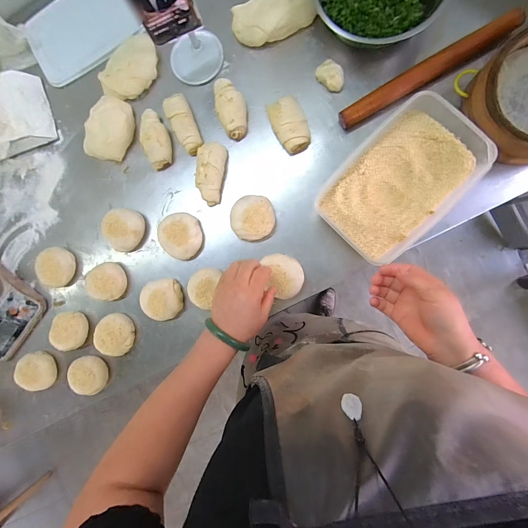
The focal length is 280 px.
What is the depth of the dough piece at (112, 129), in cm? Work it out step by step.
Edge pixels: (108, 96), (108, 160)
True span ≈ 11.8 cm
Span in pixels = 160 - 96 = 64 px
Depth = focal length * true span / span in pixels = 280 * 11.8 / 64 = 51.6 cm
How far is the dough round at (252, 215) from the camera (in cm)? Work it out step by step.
Edge pixels: (252, 195), (252, 241)
True span ≈ 8.0 cm
Span in pixels = 241 - 195 = 46 px
Depth = focal length * true span / span in pixels = 280 * 8.0 / 46 = 48.7 cm
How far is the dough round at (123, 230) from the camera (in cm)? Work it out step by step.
Edge pixels: (100, 230), (146, 230)
True span ≈ 8.3 cm
Span in pixels = 146 - 100 = 46 px
Depth = focal length * true span / span in pixels = 280 * 8.3 / 46 = 50.5 cm
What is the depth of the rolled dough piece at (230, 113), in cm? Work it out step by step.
Edge pixels: (221, 78), (241, 139)
True span ≈ 11.1 cm
Span in pixels = sqrt((241 - 221)^2 + (139 - 78)^2) = 64 px
Depth = focal length * true span / span in pixels = 280 * 11.1 / 64 = 48.6 cm
